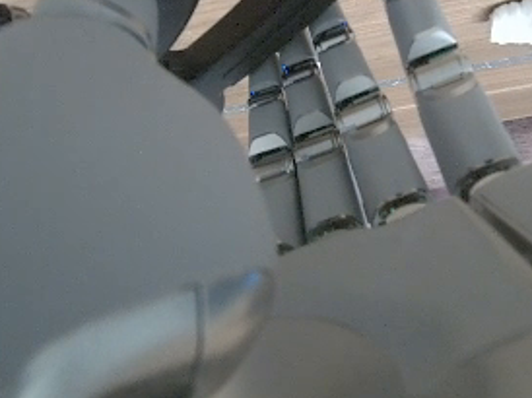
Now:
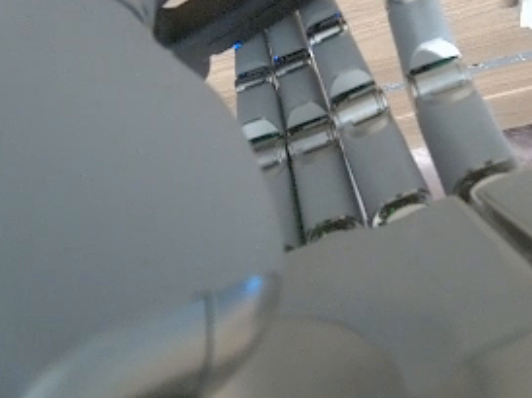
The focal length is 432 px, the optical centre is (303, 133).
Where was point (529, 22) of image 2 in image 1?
[497, 38]
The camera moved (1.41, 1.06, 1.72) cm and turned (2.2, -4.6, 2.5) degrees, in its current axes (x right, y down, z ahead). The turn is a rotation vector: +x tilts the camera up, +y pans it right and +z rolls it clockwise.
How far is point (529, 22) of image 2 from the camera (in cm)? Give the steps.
Same point in image 1: (497, 38)
Lens distortion: small, but non-square pixels can throw off triangulation
Depth by eye ≈ 31.3 cm
